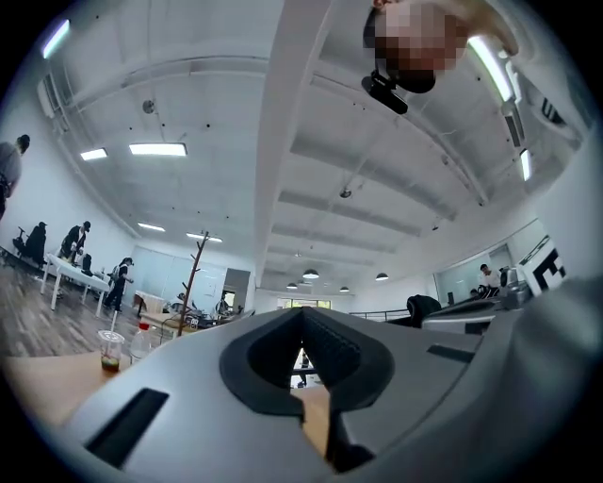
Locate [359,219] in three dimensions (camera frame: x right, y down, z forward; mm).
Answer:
(1732, -617, 4027)

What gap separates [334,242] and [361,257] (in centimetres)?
205.1

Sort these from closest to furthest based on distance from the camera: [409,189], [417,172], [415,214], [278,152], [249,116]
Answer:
[278,152], [249,116], [417,172], [409,189], [415,214]

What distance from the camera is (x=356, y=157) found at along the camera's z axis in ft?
8.035

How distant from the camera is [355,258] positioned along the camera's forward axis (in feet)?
21.291

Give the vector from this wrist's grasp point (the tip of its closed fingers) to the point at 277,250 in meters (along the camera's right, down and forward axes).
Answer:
(-1.025, 0.395, 5.954)

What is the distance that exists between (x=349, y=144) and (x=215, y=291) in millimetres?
5963

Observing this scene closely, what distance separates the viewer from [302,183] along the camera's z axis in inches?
127.81

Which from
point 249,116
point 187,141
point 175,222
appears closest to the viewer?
point 249,116

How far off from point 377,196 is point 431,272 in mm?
5256

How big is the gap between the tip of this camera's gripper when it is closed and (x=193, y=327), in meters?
1.807

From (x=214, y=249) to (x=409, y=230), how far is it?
24.764 ft

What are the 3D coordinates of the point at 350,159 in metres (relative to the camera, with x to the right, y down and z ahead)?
(0.986, -1.588, 2.516)

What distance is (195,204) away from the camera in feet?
12.366

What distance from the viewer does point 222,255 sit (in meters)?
5.211

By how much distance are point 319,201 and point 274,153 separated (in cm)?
291.5

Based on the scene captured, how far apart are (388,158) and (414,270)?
5.942 metres

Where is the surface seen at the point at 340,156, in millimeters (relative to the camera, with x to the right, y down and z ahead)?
(765, -1627, 2472)

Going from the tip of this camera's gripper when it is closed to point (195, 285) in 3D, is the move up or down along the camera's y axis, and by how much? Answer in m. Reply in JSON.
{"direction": "down", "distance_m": 1.615}

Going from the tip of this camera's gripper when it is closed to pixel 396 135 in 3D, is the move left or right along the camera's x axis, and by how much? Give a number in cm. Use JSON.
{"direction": "right", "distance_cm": 168.2}

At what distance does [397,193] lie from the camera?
3.191 metres

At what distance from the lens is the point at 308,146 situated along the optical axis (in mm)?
2349

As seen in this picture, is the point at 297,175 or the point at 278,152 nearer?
the point at 278,152

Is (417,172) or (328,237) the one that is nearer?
(417,172)

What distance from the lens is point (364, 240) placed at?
5.387 m

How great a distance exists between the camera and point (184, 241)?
15.310 ft
